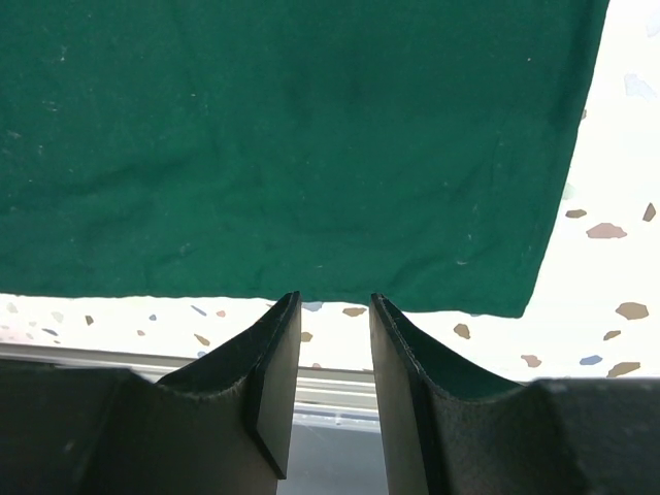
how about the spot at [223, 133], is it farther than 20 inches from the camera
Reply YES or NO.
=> NO
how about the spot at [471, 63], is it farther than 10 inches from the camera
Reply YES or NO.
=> NO
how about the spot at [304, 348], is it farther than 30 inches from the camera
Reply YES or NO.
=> NO
